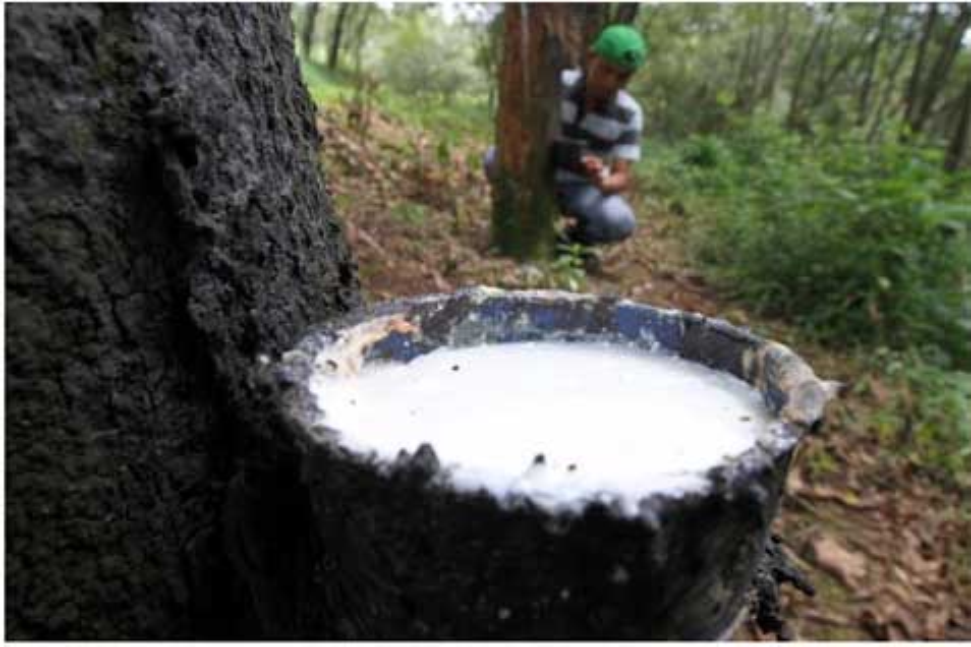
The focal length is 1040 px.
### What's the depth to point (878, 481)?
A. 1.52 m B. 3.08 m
B

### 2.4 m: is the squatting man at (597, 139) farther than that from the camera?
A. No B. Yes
B

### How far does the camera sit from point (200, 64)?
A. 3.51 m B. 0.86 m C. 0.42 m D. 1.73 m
D

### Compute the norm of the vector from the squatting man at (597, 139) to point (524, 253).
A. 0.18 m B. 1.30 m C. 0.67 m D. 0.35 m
C

